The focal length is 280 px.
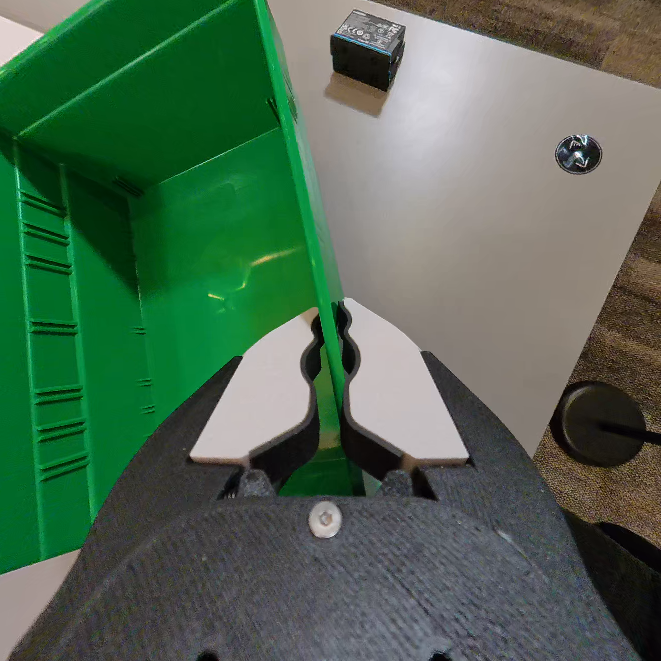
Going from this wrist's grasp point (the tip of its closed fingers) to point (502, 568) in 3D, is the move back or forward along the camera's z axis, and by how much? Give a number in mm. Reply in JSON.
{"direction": "back", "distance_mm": 100}

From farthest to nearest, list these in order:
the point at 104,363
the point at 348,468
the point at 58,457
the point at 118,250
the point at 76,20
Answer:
1. the point at 118,250
2. the point at 104,363
3. the point at 58,457
4. the point at 76,20
5. the point at 348,468

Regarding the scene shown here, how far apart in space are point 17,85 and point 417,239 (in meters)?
0.28

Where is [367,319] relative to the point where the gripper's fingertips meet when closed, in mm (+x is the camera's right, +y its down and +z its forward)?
(16, 5, -32)

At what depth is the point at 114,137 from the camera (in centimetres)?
20.6

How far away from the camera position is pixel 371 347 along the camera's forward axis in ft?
0.32

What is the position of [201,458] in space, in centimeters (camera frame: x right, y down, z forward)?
(-3.0, 3.0, 6.4)

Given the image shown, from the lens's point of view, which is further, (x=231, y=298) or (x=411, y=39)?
(x=411, y=39)

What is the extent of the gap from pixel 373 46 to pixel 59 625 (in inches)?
13.54

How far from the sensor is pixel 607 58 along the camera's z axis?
0.94m

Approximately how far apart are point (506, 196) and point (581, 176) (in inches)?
2.34

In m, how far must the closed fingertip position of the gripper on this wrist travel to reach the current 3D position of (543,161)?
0.24

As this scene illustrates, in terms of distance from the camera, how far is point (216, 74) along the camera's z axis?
18.2 cm

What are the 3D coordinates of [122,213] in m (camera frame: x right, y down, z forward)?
(-0.191, -0.107, 0.254)

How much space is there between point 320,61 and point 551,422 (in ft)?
3.44

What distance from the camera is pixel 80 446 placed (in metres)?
0.19

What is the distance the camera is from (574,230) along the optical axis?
0.22 meters

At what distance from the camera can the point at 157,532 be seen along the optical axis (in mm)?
49

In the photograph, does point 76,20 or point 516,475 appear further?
point 76,20

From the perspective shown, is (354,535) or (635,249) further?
(635,249)

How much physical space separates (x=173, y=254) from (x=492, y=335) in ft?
0.91

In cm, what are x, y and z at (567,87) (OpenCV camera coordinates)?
(20.0, -20.5, 23.4)

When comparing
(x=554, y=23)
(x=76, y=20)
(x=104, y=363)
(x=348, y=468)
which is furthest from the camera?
(x=554, y=23)

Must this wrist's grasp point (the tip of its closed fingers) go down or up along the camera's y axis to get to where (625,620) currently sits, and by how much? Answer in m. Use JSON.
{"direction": "down", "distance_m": 0.271}

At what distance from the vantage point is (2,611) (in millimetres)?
236

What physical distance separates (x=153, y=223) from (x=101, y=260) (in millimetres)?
53

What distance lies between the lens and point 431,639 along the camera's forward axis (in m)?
0.04
